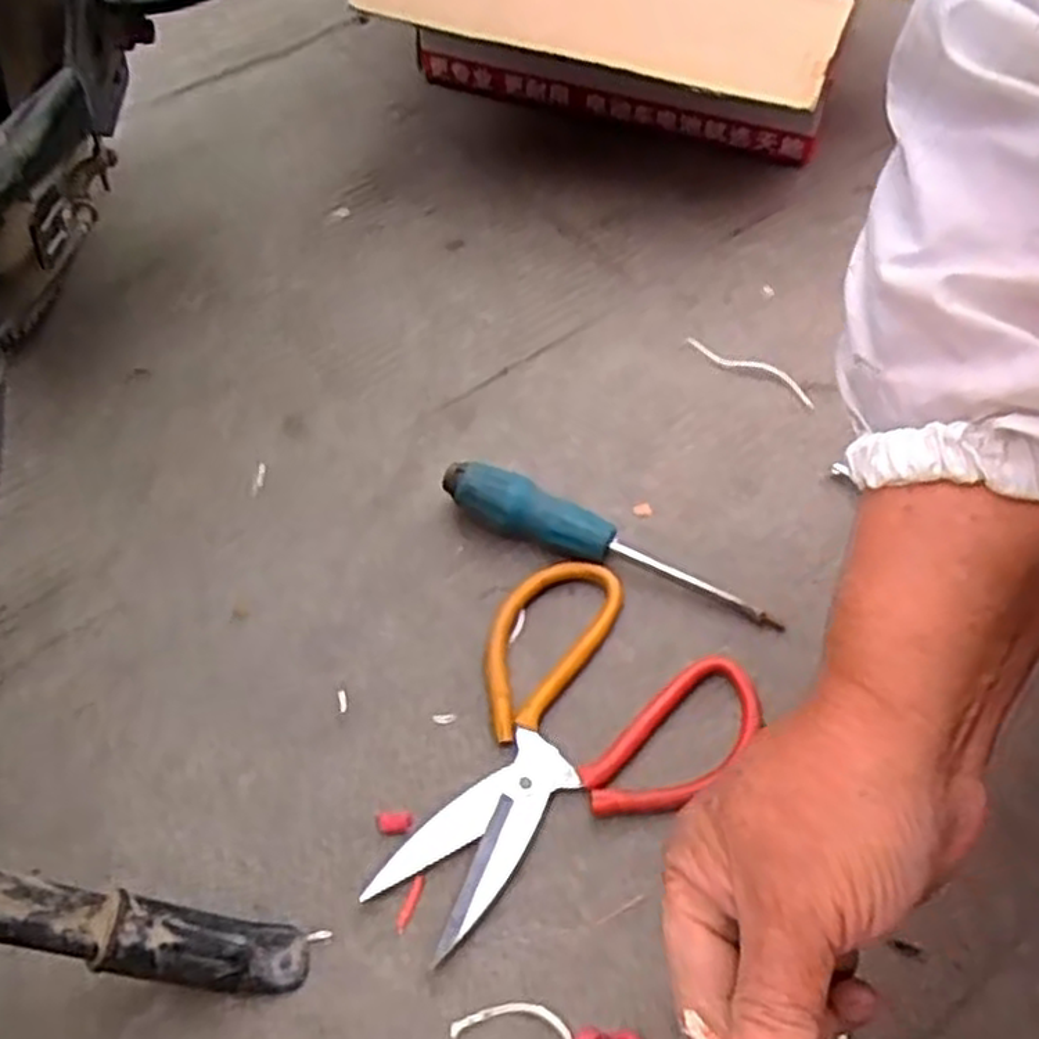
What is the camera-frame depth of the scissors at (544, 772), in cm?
45.3
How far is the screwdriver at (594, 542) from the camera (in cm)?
50.5
